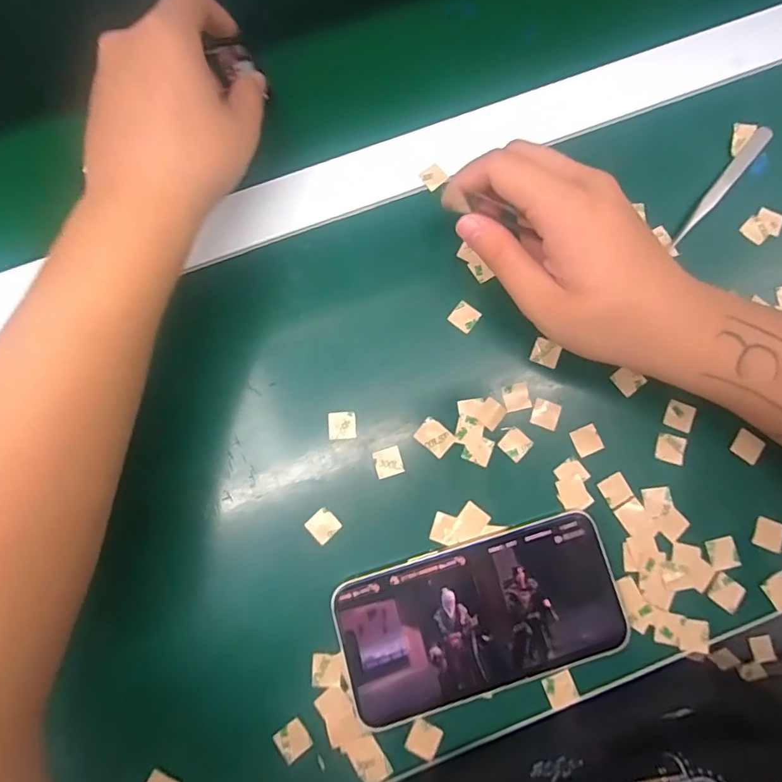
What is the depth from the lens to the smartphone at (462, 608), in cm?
26.0
